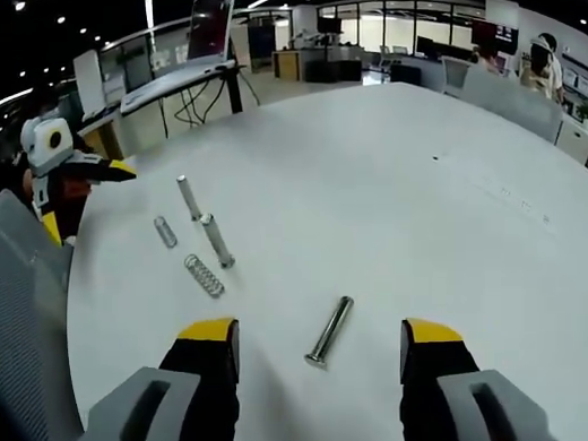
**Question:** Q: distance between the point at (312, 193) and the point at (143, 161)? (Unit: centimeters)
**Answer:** Approximately 42.0 centimeters.

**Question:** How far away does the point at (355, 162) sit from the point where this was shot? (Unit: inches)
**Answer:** Approximately 13.7 inches.

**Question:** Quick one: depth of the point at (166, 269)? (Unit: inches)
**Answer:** Approximately 8.9 inches.

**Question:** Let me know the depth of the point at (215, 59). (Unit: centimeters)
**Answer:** Approximately 43.7 centimeters.

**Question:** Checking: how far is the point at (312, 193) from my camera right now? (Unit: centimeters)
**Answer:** Approximately 29.6 centimeters.

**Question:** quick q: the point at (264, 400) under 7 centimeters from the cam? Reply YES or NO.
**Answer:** NO.

